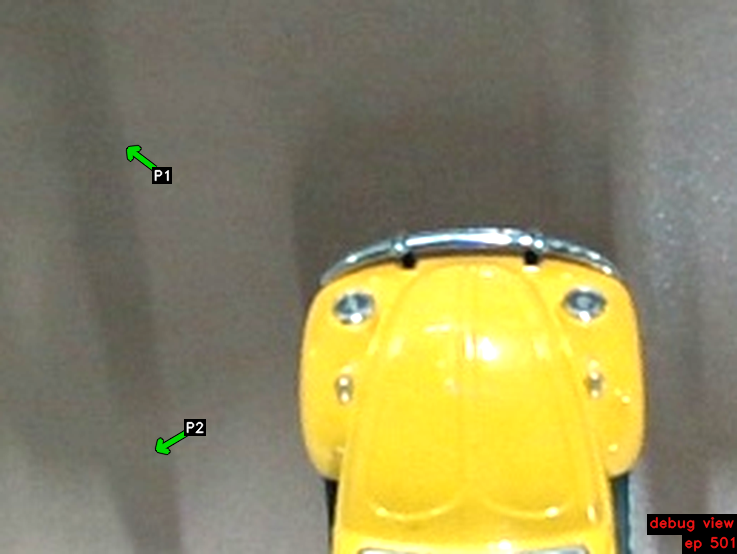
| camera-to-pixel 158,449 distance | 16.8 cm |
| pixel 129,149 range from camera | 15.8 cm |
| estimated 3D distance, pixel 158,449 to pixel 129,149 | 4.4 cm |
